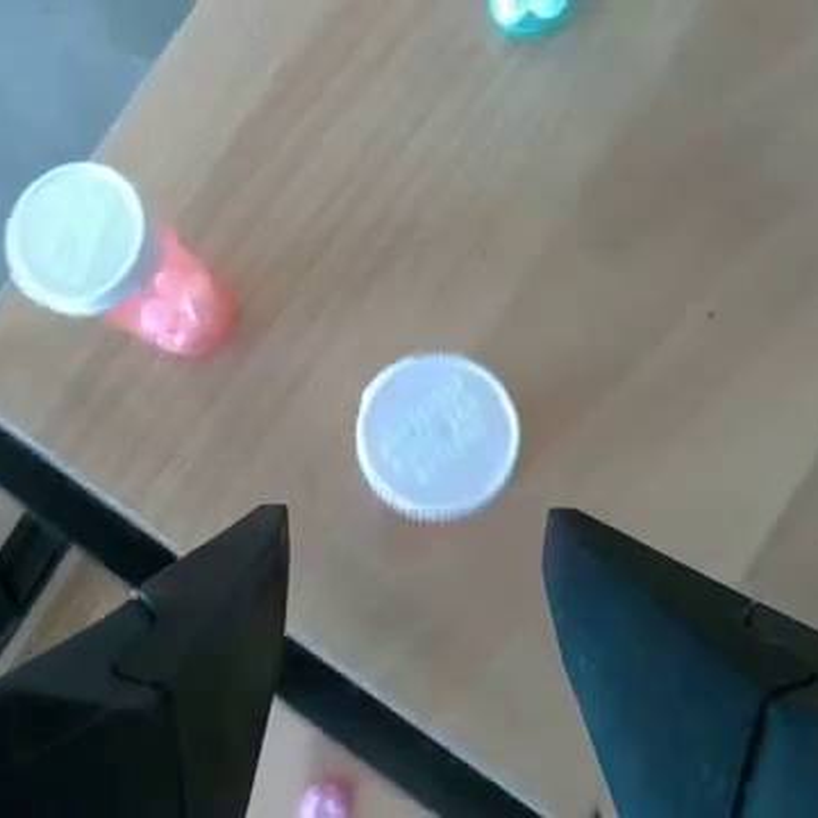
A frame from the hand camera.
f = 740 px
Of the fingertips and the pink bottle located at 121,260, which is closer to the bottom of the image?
the fingertips

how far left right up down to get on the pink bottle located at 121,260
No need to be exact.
left by 53 millimetres, up by 37 millimetres

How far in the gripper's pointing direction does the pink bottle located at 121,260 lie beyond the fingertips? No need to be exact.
34 millimetres

